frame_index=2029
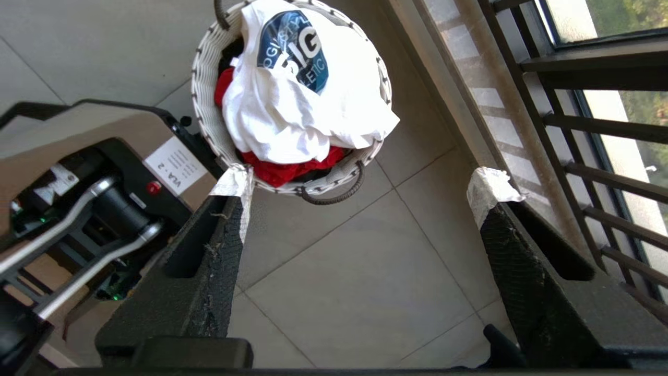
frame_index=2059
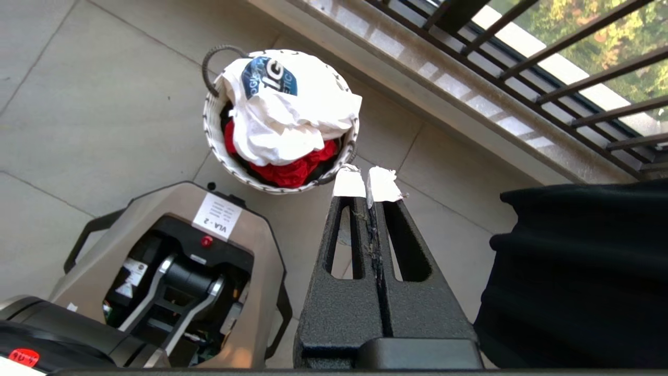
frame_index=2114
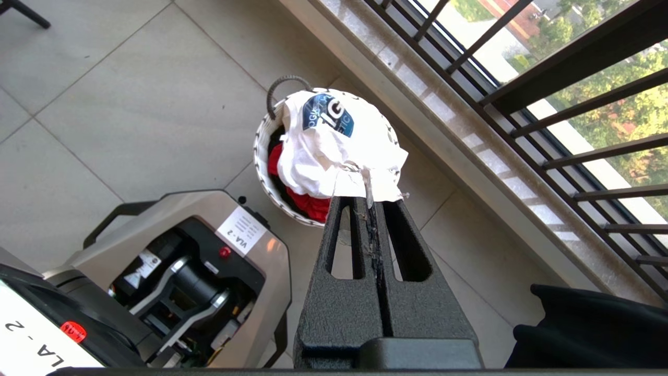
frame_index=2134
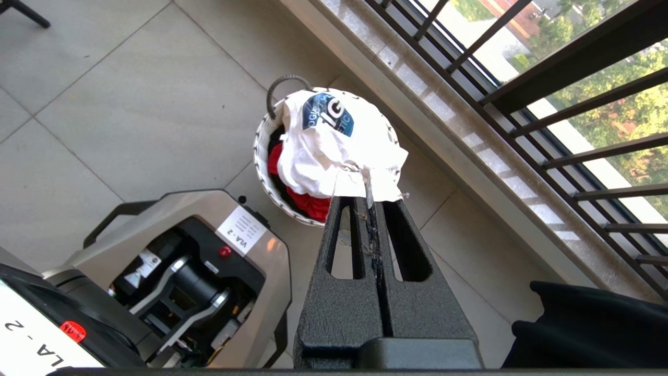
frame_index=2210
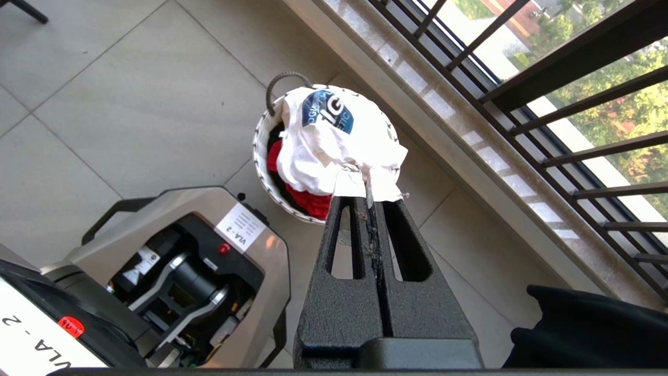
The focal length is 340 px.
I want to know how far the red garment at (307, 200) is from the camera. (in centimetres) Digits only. 87.2
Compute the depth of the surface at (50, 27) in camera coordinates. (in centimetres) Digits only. 121.2
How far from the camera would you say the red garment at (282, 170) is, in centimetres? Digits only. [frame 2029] 67.1
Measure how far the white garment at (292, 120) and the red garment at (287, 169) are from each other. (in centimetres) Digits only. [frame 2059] 13.1
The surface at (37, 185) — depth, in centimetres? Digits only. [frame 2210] 116.5
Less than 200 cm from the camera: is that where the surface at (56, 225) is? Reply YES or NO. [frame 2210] YES.
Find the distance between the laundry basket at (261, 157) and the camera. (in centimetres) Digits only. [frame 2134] 90.7
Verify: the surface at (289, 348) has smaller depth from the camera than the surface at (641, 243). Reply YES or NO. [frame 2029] NO.
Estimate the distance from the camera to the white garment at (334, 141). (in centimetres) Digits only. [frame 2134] 79.2
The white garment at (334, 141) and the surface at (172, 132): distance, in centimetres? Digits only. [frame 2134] 74.0
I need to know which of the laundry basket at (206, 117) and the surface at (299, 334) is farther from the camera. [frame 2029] surface at (299, 334)
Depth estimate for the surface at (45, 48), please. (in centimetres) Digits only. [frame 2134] 121.2
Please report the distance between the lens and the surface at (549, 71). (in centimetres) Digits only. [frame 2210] 75.5
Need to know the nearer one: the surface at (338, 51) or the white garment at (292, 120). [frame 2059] white garment at (292, 120)
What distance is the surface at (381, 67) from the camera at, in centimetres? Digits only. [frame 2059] 109.4
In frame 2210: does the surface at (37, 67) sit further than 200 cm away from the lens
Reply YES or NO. NO.
